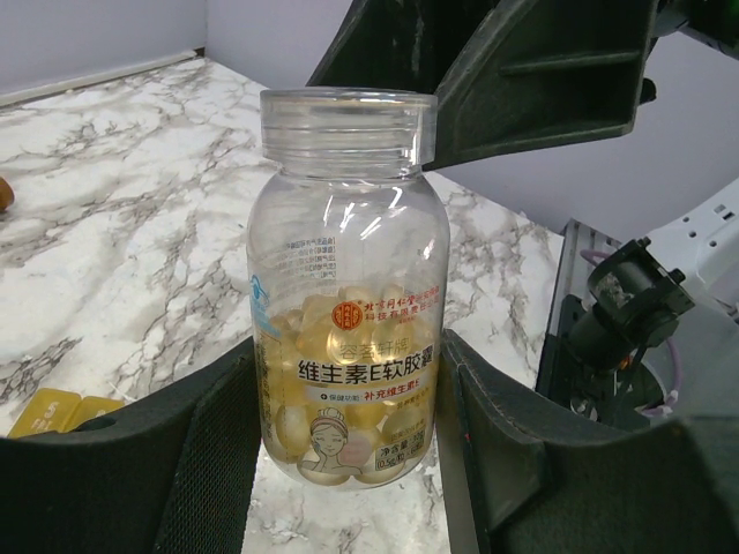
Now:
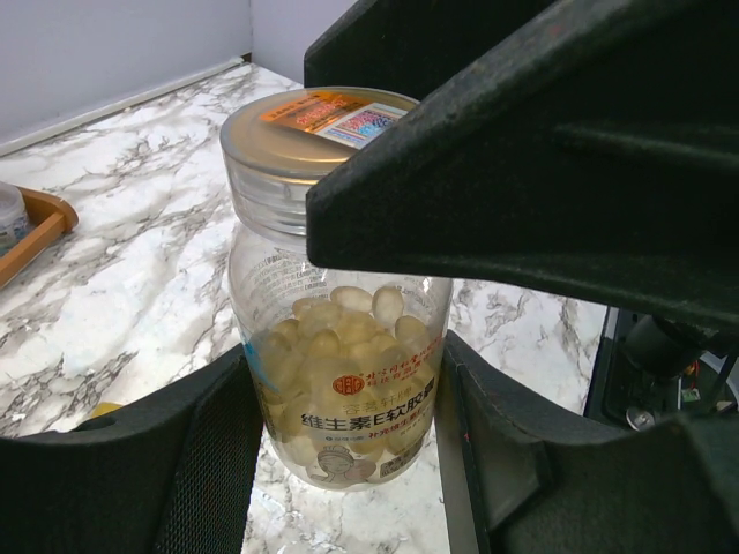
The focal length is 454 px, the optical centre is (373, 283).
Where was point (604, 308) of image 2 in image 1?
[548, 309]
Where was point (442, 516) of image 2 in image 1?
[403, 501]
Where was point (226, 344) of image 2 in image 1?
[180, 332]
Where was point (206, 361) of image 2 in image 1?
[159, 350]
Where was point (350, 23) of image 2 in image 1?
moved
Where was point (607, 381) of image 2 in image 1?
[553, 373]
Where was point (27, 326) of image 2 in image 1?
out of view
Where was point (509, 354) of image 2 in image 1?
hidden
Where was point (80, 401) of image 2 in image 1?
[14, 388]
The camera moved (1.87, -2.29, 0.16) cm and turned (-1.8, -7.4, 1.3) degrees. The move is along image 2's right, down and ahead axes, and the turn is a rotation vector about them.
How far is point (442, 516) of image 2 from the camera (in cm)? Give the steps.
Same point in image 1: (403, 501)
Lens distortion: small
Without the rotation = (403, 501) rotated by (1.8, 7.4, -1.3) degrees = (467, 486)
Shift in y = 486 - 516 = -30 px
Pixels from centre = 486 - 283 = 203 px
Depth = (focal length * move down - pixels from centre * move ahead) / shift = (454 * (-2.29) - 203 * 0.16) / (-30) = (-1039.66 - 32.48) / (-30) = -1072.14 / (-30) = 35.7 cm
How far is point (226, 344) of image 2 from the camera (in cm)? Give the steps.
Same point in image 1: (180, 332)
Lens distortion: small
Without the rotation = (180, 332) rotated by (1.8, 7.4, -1.3) degrees = (247, 319)
Shift in y = 319 - 344 = -25 px
Pixels from centre = 319 - 283 = 36 px
Depth = (focal length * move down - pixels from centre * move ahead) / shift = (454 * (-2.29) - 36 * 0.16) / (-25) = (-1039.66 - 5.76) / (-25) = -1045.42 / (-25) = 41.8 cm
